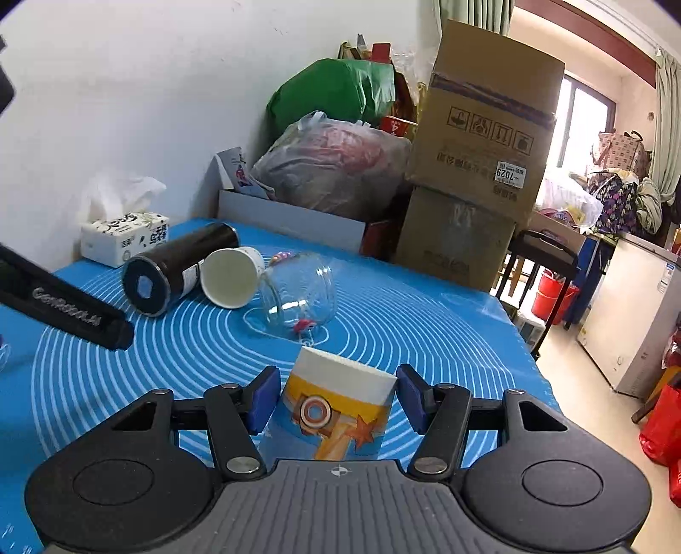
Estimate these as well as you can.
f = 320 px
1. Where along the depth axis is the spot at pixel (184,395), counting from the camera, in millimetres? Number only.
218
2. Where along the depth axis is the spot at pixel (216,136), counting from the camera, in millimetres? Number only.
629
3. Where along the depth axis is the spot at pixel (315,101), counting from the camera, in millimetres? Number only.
719
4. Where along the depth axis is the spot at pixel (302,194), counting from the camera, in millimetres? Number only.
680
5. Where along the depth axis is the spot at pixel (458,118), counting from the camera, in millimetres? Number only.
492
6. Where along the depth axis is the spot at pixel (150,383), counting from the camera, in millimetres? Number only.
218
